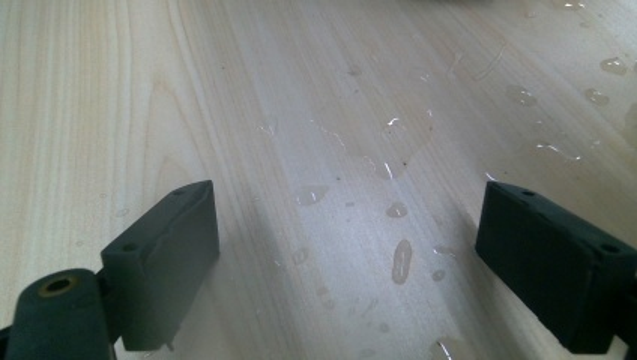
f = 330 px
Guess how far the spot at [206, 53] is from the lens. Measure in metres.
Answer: 0.146 m
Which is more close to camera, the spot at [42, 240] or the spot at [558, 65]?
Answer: the spot at [42, 240]
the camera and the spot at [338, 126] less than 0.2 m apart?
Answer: yes
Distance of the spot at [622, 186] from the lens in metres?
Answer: 0.112 m
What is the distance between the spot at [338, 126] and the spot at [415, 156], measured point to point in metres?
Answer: 0.031 m
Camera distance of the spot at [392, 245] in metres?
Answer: 0.103 m
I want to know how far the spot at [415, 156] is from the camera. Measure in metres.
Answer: 0.118 m
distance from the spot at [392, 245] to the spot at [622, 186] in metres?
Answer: 0.084 m
